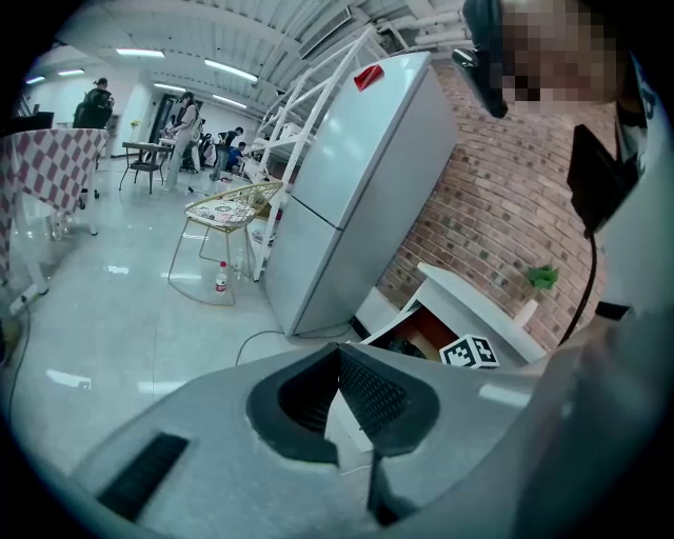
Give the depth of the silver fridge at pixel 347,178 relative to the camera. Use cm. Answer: 54.1
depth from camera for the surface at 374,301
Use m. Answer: 1.077
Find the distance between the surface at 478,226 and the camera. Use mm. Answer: 662
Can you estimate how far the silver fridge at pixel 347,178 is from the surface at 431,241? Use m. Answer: 0.635
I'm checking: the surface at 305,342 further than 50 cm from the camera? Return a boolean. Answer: True
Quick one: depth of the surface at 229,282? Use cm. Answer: 96.7
